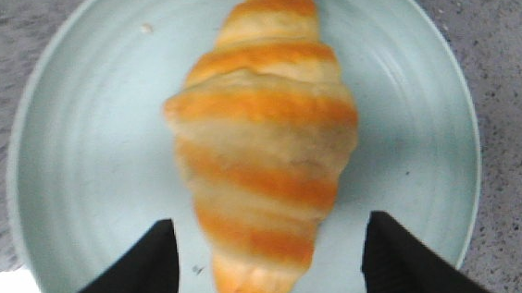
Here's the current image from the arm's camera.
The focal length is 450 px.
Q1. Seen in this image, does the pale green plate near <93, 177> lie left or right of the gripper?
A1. left

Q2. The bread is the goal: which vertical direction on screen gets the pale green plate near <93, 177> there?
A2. up

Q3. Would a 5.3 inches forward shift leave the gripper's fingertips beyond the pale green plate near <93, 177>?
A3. yes

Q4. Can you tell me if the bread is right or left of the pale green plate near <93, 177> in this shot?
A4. right

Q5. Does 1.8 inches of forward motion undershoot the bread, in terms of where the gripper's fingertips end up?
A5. yes

